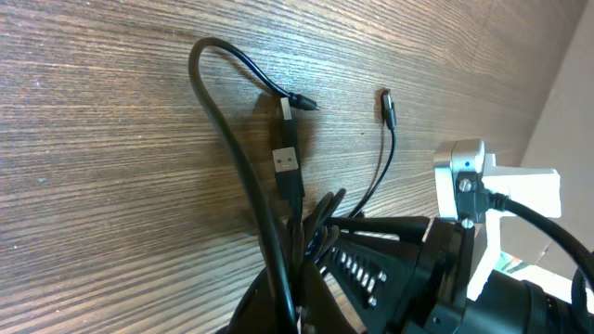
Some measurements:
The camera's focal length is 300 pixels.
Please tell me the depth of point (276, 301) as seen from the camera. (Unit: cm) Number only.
6.6

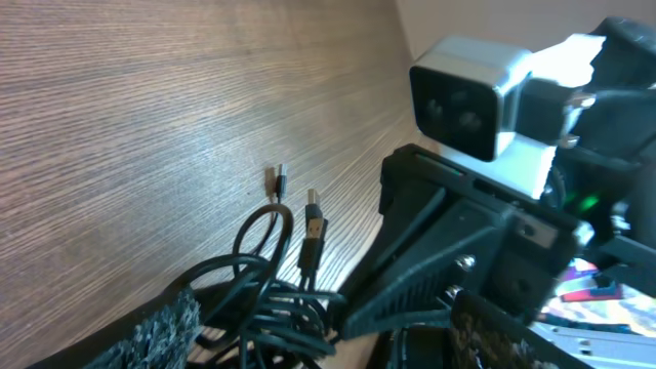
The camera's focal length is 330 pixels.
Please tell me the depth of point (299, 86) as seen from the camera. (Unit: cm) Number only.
39.6

